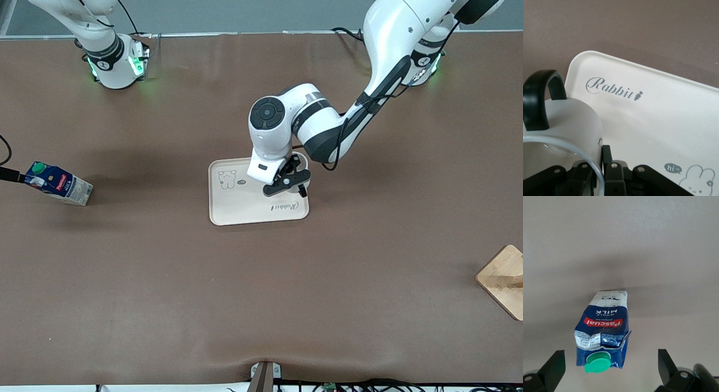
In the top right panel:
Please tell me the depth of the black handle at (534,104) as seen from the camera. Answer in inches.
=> Maybe 3.8 in.
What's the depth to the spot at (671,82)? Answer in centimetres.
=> Depth: 23.7 cm.
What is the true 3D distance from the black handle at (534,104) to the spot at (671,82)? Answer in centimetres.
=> 19.2 cm or so.
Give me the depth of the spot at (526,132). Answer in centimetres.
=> Looks like 10.3 cm.
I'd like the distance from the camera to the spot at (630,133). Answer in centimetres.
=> Its depth is about 25.0 cm.
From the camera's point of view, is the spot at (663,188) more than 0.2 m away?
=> no
